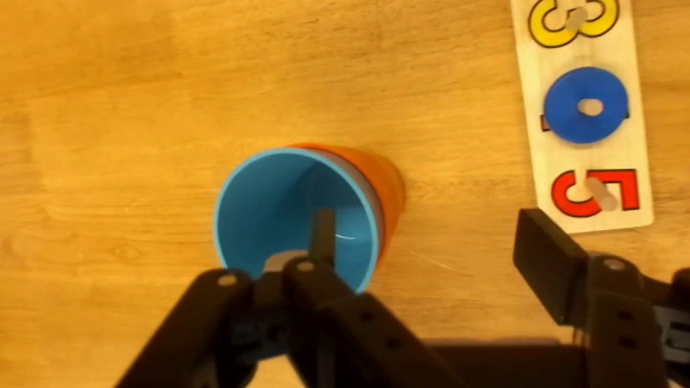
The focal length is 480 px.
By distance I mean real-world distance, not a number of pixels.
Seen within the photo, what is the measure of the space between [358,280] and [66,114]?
288 mm

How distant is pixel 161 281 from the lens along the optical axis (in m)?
0.375

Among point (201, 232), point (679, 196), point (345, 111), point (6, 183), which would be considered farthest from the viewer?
point (6, 183)

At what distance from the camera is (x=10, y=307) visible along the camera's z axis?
1.448 feet

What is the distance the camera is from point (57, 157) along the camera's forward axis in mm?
389

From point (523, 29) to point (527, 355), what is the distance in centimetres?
20.5

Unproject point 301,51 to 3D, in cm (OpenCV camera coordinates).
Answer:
(-2.7, -9.1, 30.2)

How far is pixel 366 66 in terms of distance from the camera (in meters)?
0.290

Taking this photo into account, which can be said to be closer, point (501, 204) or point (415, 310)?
point (501, 204)

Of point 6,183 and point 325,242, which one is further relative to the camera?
point 6,183

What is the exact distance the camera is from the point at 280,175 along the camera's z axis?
0.859ft

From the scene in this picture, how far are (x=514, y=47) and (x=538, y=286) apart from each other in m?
0.157

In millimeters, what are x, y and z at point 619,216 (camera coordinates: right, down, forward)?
(143, 12, 250)

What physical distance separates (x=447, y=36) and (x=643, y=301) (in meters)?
0.204

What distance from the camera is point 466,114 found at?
0.276 meters

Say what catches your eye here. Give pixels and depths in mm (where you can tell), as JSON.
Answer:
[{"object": "orange cup", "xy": [393, 187], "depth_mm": 268}, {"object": "blue cup", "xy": [273, 207], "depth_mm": 272}, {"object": "blue ring", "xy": [586, 106]}]

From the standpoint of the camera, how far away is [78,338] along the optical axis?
16.43 inches

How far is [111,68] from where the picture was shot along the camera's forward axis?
13.95 inches
